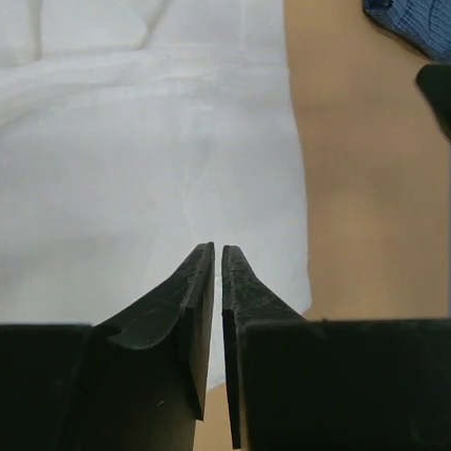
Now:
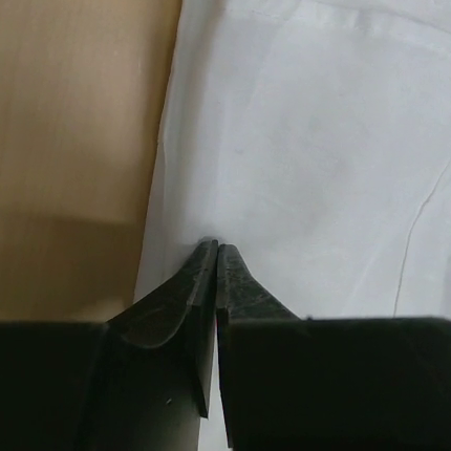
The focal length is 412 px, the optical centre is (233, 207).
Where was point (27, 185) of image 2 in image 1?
out of view
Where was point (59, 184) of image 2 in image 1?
out of view
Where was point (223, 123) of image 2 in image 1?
out of view
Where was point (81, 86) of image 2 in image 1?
out of view
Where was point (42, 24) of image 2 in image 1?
out of view
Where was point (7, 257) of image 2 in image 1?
out of view
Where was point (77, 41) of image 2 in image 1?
out of view
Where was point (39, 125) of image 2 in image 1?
out of view
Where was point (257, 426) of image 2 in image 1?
on the gripper
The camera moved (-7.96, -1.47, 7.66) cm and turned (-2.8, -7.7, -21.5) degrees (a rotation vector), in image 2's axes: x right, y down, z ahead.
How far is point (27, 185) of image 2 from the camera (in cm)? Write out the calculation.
In image 1: out of view, so can't triangulate
Depth ≈ 11.2 cm
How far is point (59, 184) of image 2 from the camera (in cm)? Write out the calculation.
In image 1: out of view, so can't triangulate
Depth ≈ 11.7 cm
